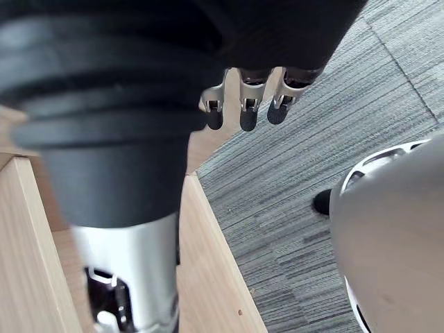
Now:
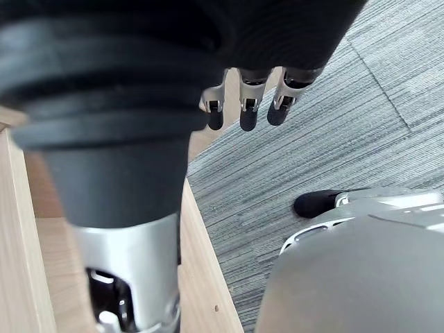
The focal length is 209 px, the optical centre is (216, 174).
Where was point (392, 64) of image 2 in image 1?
[417, 48]
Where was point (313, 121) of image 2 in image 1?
[332, 114]
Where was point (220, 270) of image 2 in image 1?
[240, 272]
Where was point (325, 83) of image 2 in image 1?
[344, 72]
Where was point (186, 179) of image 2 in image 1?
[196, 180]
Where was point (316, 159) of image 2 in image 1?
[335, 155]
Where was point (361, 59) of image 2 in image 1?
[383, 44]
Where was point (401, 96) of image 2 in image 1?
[427, 84]
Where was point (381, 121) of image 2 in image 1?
[406, 112]
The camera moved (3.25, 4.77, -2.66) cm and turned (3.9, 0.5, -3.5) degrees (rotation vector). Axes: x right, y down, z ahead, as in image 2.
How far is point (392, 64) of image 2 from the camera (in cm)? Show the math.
Match in image 1: (417, 48)
Lens distortion: too large to triangulate
Depth: about 51.5 cm
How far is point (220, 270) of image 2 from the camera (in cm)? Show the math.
Match in image 1: (240, 272)
Lens distortion: small
With the camera's turn undone = (240, 272) rotated by (-3.9, -0.5, 3.5) degrees = (232, 291)
Shift in y = 291 - 270 = 21 px
Pixels from centre = 291 - 174 = 117 px
Depth = (focal length * move down - pixels from centre * move ahead) / shift = (209 * 4.77 - 117 * (-2.66)) / 21 = (996.93 - (-311.22)) / 21 = 1308.15 / 21 = 62.3 cm
